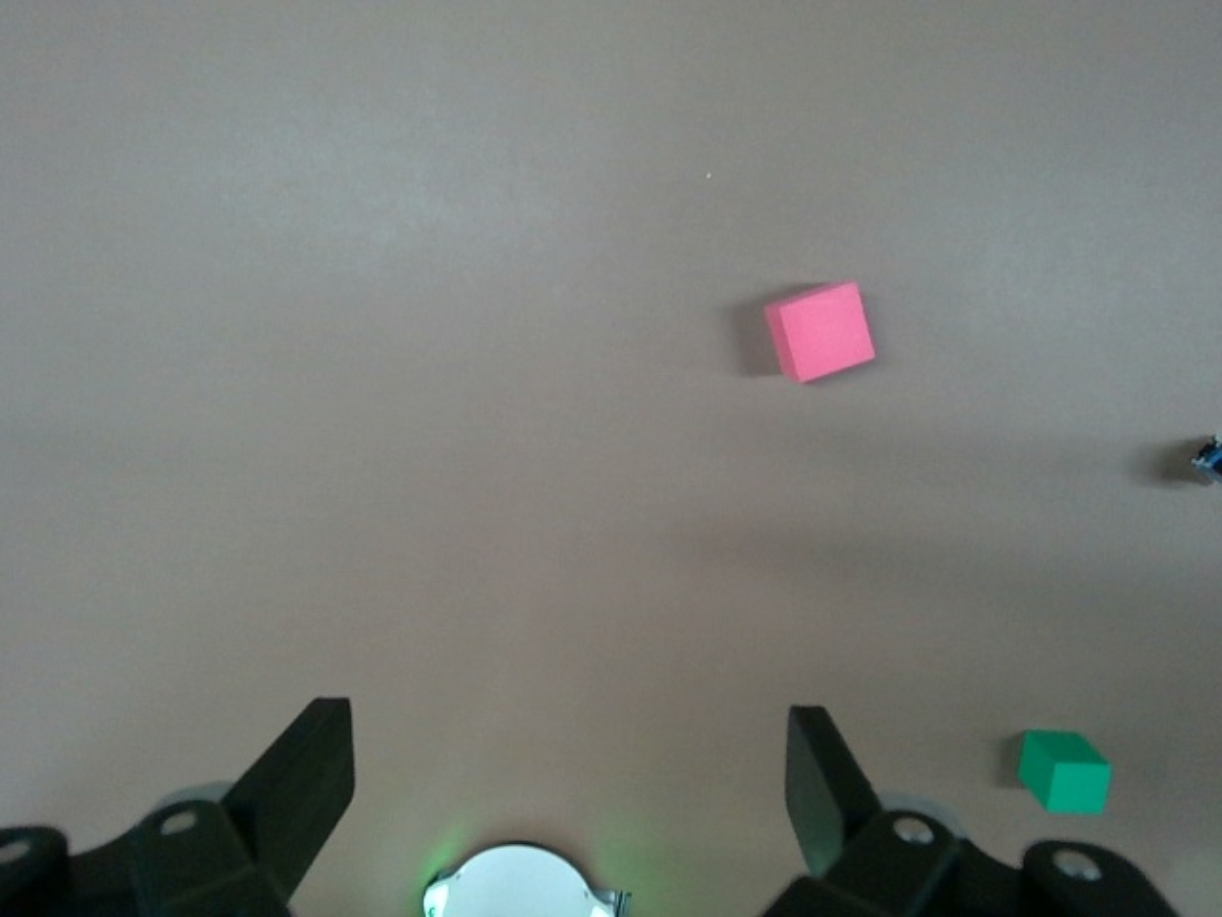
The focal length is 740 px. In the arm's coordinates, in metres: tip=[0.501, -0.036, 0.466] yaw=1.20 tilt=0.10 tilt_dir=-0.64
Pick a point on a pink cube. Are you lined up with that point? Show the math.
Pink cube: pixel (821, 333)
Going straight down, the gripper lands at: (619, 439)
Gap right in the picture ≈ 0.154 m
Gap up in the picture ≈ 0.086 m
Picture right, in the arm's axes = (cos(yaw), sin(yaw)) = (cos(1.20), sin(1.20)) = (0.362, 0.932)
Picture up, in the arm's axes = (-sin(yaw), cos(yaw)) = (-0.932, 0.362)
Move = gap right × picture right + gap up × picture up = 0.154 × (0.362, 0.932) + 0.086 × (-0.932, 0.362) = (-0.024, 0.175) m
Target = tip + move = (0.501, -0.036) + (-0.024, 0.175) = (0.477, 0.139) m
Length of the move = √((-0.024)² + 0.175²) = 0.177 m
Lined up (within 0.02 m)? 0.177 ≥ 0.02, so no
